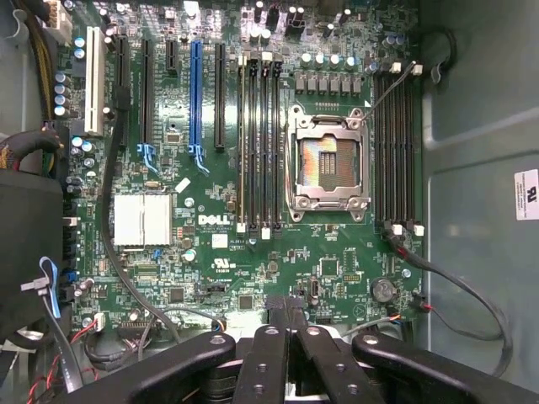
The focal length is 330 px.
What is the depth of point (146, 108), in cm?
27.6
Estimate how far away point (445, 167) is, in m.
0.281
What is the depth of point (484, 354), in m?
0.236
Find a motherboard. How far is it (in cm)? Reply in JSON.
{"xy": [263, 177], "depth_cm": 28.9}
